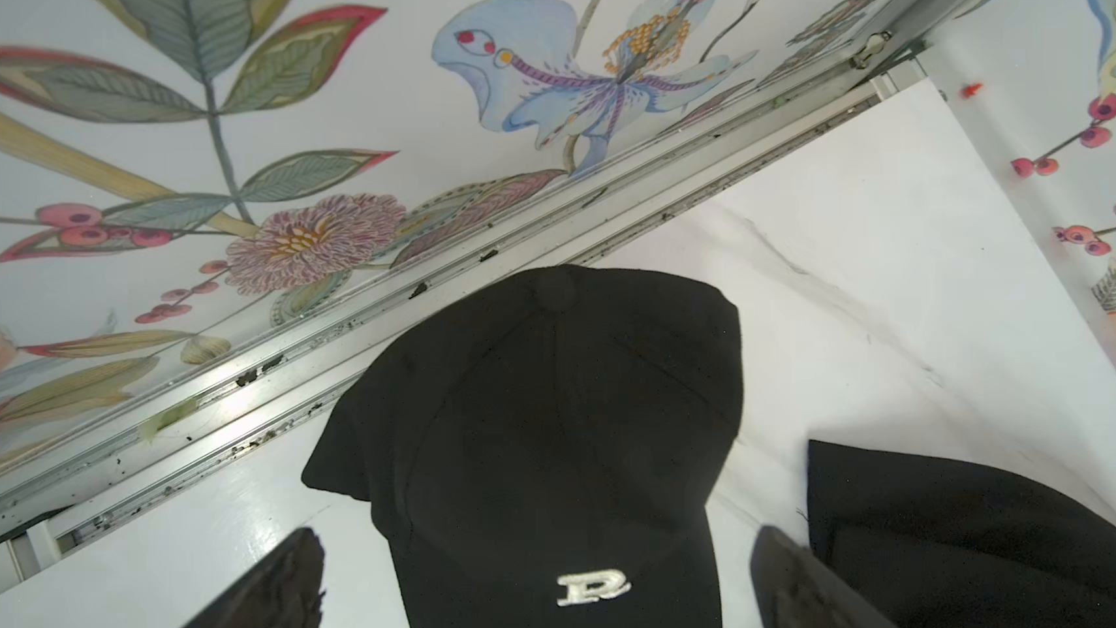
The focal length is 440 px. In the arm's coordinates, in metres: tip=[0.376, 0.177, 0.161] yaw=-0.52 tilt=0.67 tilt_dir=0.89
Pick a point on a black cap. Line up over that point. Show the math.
Black cap: at (529, 436)
Where the gripper would land: (518, 495)
Offset right in the picture ~ 0.003 m
Offset up in the picture ~ 0.018 m
Picture right, in the arm's axes = (cos(yaw), sin(yaw)) = (cos(-0.52), sin(-0.52)) = (0.868, -0.497)
Picture up, in the arm's axes = (-sin(yaw), cos(yaw)) = (0.497, 0.868)
Move = offset right * picture right + offset up * picture up = 0.003 * (0.868, -0.497) + 0.018 * (0.497, 0.868) = (0.012, 0.014) m
New position = tip + move = (0.376, 0.177) + (0.012, 0.014) = (0.388, 0.191) m
Length of the move = sqrt(0.012**2 + 0.014**2) = 0.018 m
Lined up before moving (within 0.02 m)? 0.018 < 0.02, so yes
